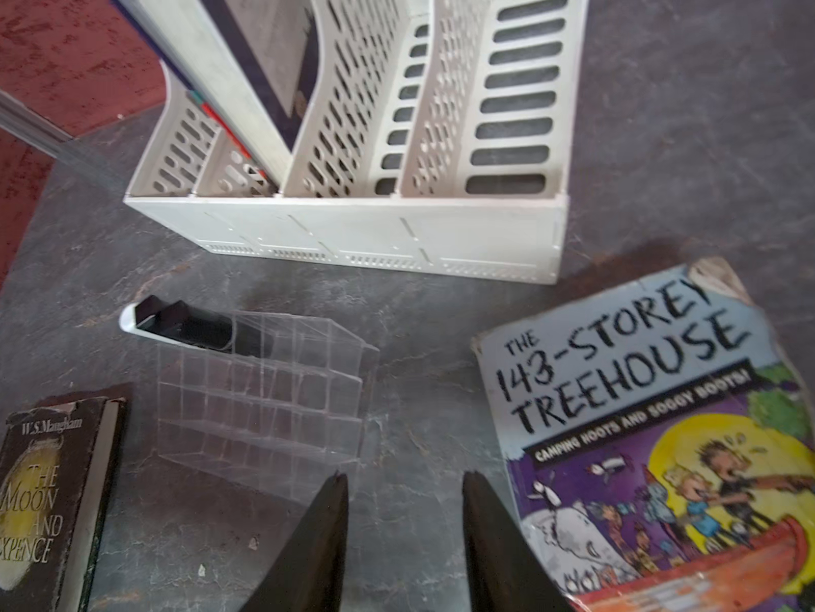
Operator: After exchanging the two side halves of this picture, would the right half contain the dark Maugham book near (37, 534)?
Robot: yes
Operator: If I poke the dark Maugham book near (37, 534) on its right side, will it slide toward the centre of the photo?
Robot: no
